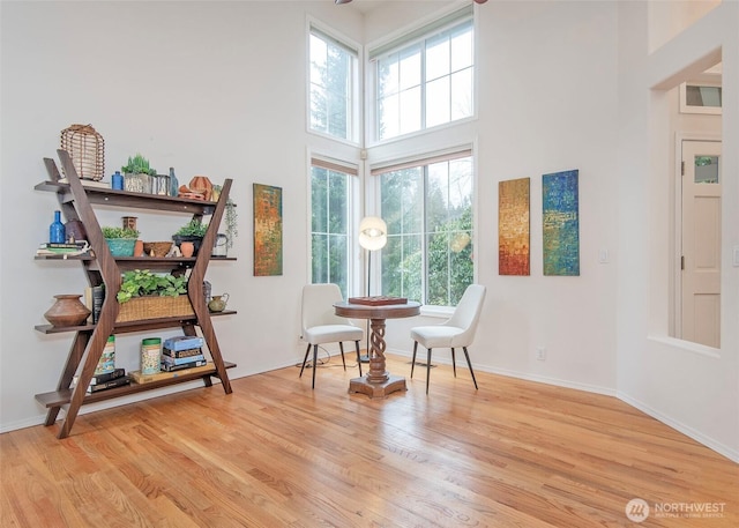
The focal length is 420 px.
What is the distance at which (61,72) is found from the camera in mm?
2910

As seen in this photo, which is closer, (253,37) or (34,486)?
(34,486)

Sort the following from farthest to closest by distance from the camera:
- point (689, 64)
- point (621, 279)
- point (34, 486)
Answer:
point (621, 279), point (689, 64), point (34, 486)

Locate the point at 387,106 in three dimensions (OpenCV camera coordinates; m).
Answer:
(0.21, -1.88, 5.09)

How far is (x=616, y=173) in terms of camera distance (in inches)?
132

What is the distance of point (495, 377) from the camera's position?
12.8ft

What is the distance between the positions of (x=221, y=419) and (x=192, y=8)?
332 centimetres

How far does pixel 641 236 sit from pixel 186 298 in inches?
134

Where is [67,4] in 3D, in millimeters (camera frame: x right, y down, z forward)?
(-2080, -1789, 2924)

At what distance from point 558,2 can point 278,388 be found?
4079mm

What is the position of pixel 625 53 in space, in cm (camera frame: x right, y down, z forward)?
(197, -162, 327)

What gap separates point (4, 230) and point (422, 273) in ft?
11.8

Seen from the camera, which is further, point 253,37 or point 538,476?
point 253,37

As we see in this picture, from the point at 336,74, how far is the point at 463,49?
57.7 inches

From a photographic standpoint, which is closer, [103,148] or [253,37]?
[103,148]

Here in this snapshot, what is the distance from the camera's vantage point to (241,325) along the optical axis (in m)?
3.93

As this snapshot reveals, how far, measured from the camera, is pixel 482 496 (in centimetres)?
191

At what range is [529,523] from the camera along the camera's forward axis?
1711 millimetres

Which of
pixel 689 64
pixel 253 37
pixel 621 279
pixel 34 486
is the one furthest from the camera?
pixel 253 37

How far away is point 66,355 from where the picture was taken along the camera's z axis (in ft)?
9.69

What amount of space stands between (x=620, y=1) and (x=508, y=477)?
140 inches

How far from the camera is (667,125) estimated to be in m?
3.04

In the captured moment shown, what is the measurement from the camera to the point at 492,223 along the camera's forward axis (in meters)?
4.07
